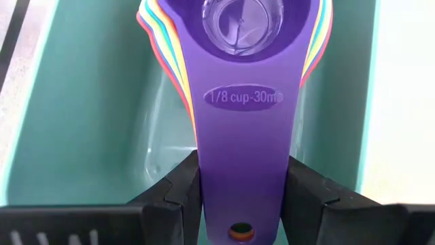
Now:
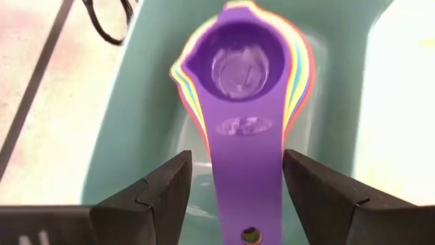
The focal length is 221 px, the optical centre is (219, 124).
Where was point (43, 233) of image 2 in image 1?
on the gripper
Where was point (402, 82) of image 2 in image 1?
[408, 44]
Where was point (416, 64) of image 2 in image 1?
[424, 23]
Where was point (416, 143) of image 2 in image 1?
[425, 112]
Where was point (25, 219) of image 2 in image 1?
on the gripper
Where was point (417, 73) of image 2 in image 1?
[425, 34]
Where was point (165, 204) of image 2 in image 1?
on the gripper
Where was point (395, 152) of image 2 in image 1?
[403, 123]
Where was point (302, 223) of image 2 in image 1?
on the gripper
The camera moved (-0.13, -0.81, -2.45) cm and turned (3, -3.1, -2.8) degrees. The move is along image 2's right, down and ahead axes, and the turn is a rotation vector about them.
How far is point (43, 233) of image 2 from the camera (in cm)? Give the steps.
In image 1: it moves with the camera, so can't triangulate
Depth by eye: about 3.7 cm
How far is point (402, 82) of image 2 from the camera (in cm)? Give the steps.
In image 1: (408, 44)
Lens distortion: small
With the camera's turn undone = (408, 44) rotated by (-3, 3.1, 2.8) degrees = (430, 63)
Shift in x = 430 - 402 = 28 px
Pixels from centre = 430 - 219 = 211 px
Depth = (focal length * move right - pixels from centre * move ahead) / shift = (221 * (-0.13) - 211 * (-2.45)) / 28 = (-28.73 - (-516.95)) / 28 = 488.22 / 28 = 17.4 cm
